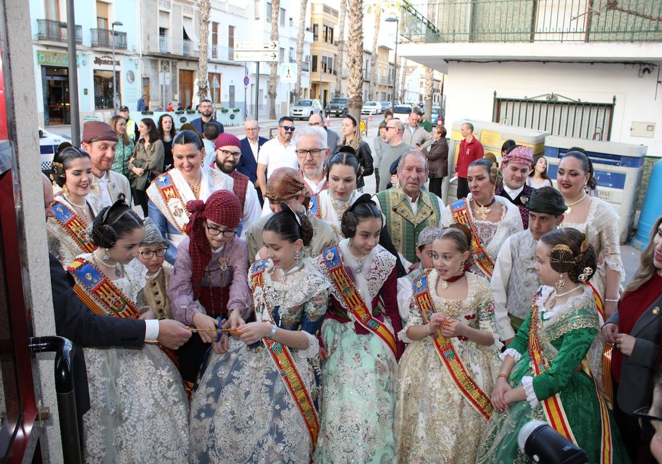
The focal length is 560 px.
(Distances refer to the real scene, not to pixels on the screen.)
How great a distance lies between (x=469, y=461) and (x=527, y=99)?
11691 mm

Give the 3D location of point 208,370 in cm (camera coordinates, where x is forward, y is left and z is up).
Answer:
(336, 74, -83)

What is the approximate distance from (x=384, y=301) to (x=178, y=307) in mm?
1340

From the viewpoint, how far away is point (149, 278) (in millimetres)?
3658

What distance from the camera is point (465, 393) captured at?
3.28 metres

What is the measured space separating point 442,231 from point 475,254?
967 mm

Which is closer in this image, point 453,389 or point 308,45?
point 453,389

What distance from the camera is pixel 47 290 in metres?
2.34

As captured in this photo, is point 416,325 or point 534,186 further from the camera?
point 534,186

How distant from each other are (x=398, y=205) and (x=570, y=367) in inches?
83.1

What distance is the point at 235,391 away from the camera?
3221 mm

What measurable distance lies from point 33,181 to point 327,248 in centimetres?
200

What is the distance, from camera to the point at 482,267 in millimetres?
4324

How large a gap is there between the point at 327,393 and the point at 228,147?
3.26 metres

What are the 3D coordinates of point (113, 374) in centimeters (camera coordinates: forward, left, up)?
(312, 122, -80)

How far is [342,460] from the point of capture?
3135 millimetres

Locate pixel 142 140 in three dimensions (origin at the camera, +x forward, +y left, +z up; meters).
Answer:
(8.59, 2.91, 1.42)

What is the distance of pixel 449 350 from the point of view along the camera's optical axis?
3398mm

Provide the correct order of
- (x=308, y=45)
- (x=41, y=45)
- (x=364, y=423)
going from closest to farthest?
(x=364, y=423) → (x=41, y=45) → (x=308, y=45)

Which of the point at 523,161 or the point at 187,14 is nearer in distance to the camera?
the point at 523,161

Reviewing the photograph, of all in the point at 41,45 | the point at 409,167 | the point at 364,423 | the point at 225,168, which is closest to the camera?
the point at 364,423

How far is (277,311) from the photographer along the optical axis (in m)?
3.35

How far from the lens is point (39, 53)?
30.2m
